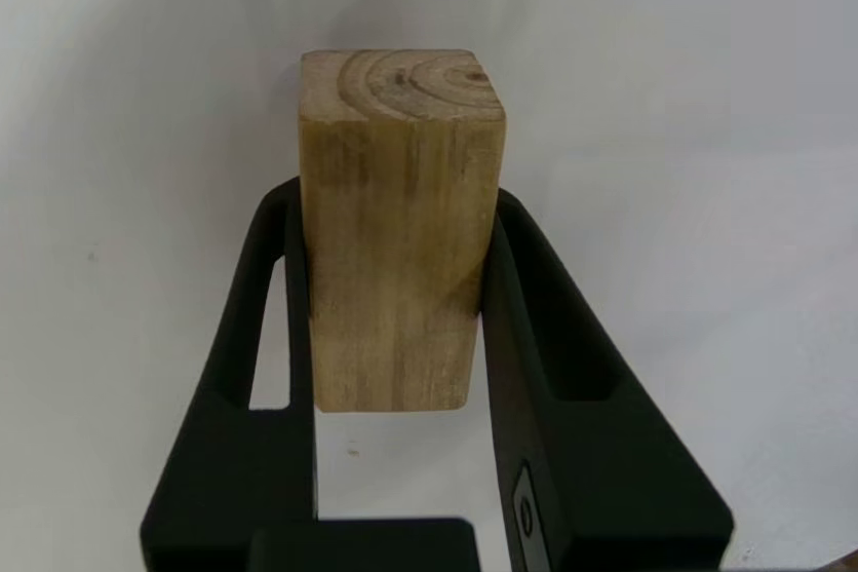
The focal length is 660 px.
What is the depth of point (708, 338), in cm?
16.5
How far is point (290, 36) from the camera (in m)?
0.12
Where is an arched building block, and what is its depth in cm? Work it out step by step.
Location: (398, 231)
Endpoints: (304, 231), (492, 231)
Apparent size = 492 − 304 = 188 px
Actual size ≈ 2.9 cm
Distance from the camera = focal length × actual size / apparent size = 660 × 2.9 / 188 = 10.2 cm
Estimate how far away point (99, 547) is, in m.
0.20
